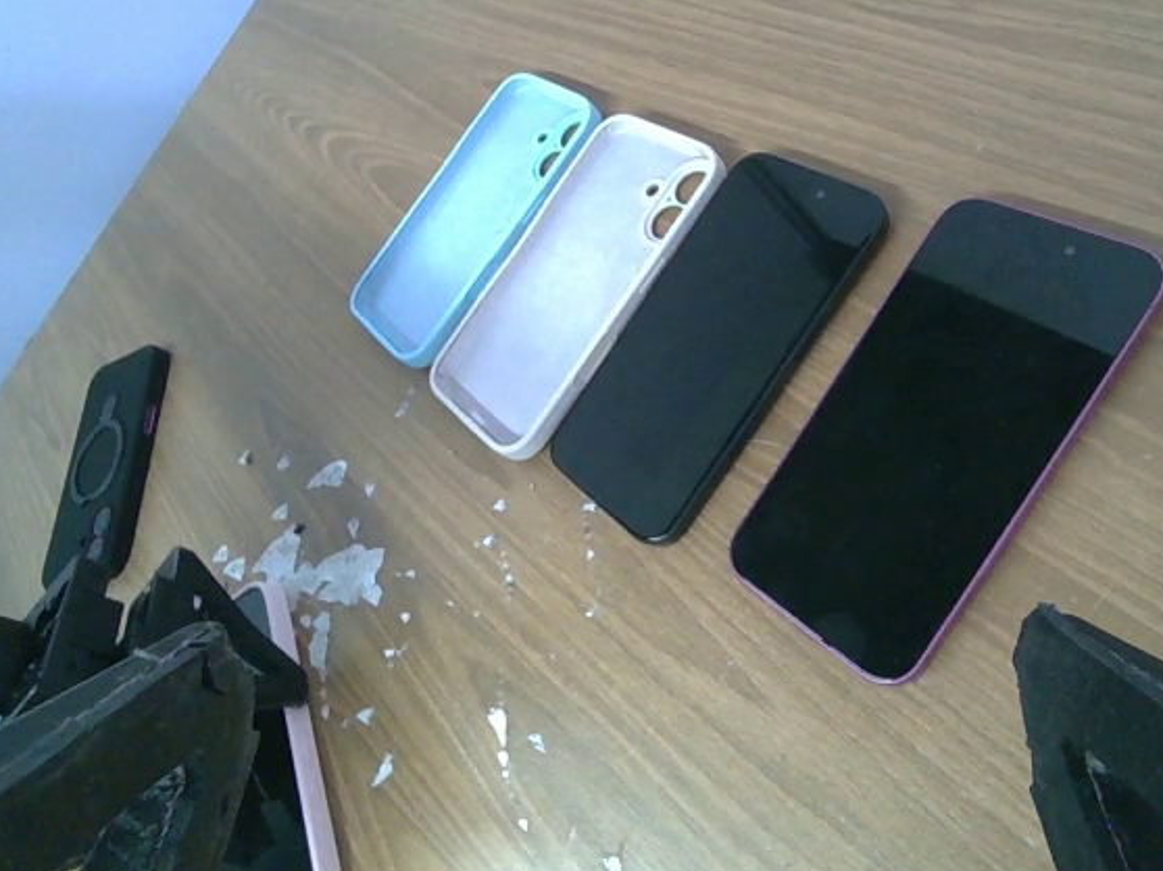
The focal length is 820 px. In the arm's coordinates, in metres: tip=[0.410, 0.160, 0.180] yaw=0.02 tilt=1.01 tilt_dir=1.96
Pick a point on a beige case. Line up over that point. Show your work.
Beige case: pixel (528, 346)
Spot straight below the gripper: (935, 728)
Error right in the image ~ -0.143 m
Error up in the image ~ 0.158 m
Image right, in the arm's axes = (cos(yaw), sin(yaw)) = (cos(0.02), sin(0.02)) = (1.000, 0.020)
Image up, in the arm's axes = (-sin(yaw), cos(yaw)) = (-0.020, 1.000)
Move = error right * image right + error up * image up = -0.143 * (1.000, 0.020) + 0.158 * (-0.020, 1.000) = (-0.146, 0.155) m
Target = tip + move = (0.410, 0.160) + (-0.146, 0.155) = (0.264, 0.315) m
Length of the move = sqrt((-0.146)**2 + 0.155**2) = 0.213 m
Lined up before the move (within 0.02 m)? 0.213 >= 0.02, so no
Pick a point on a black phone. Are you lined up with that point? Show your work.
Black phone: pixel (782, 238)
Spot straight below the gripper: (935, 728)
Error right in the image ~ -0.024 m
Error up in the image ~ 0.167 m
Image right, in the arm's axes = (cos(yaw), sin(yaw)) = (cos(0.02), sin(0.02)) = (1.000, 0.020)
Image up, in the arm's axes = (-sin(yaw), cos(yaw)) = (-0.020, 1.000)
Move = error right * image right + error up * image up = -0.024 * (1.000, 0.020) + 0.167 * (-0.020, 1.000) = (-0.027, 0.167) m
Target = tip + move = (0.410, 0.160) + (-0.027, 0.167) = (0.383, 0.327) m
Length of the move = sqrt((-0.027)**2 + 0.167**2) = 0.169 m
Lined up (within 0.02 m)? 0.169 >= 0.02, so no
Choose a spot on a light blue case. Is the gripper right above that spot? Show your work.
Light blue case: pixel (467, 217)
Spot straight below the gripper: (935, 728)
Error right in the image ~ -0.182 m
Error up in the image ~ 0.241 m
Image right, in the arm's axes = (cos(yaw), sin(yaw)) = (cos(0.02), sin(0.02)) = (1.000, 0.020)
Image up, in the arm's axes = (-sin(yaw), cos(yaw)) = (-0.020, 1.000)
Move = error right * image right + error up * image up = -0.182 * (1.000, 0.020) + 0.241 * (-0.020, 1.000) = (-0.187, 0.237) m
Target = tip + move = (0.410, 0.160) + (-0.187, 0.237) = (0.223, 0.397) m
Length of the move = sqrt((-0.187)**2 + 0.237**2) = 0.302 m
Lined up (within 0.02 m)? 0.302 >= 0.02, so no
